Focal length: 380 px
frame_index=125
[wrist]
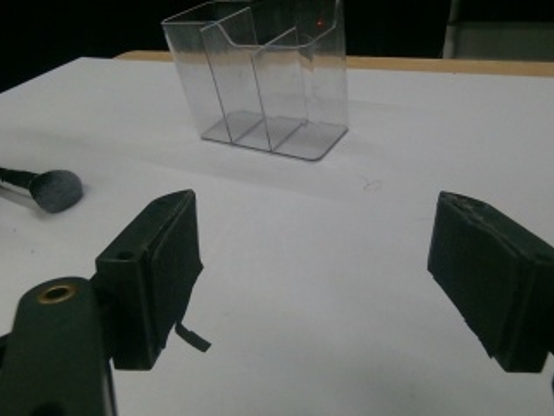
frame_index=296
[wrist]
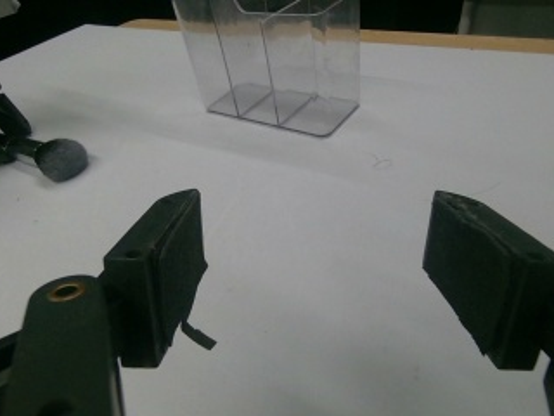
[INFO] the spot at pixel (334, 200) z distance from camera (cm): 22.7
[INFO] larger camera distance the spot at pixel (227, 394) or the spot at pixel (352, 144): spot at pixel (352, 144)
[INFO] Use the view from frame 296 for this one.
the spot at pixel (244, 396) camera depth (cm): 15.1
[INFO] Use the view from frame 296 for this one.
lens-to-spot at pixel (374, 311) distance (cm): 17.0
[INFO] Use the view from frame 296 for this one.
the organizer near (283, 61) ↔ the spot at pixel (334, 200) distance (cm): 10.1
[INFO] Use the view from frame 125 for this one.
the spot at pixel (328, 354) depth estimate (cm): 16.6
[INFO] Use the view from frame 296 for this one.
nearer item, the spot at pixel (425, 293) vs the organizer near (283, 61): spot at pixel (425, 293)
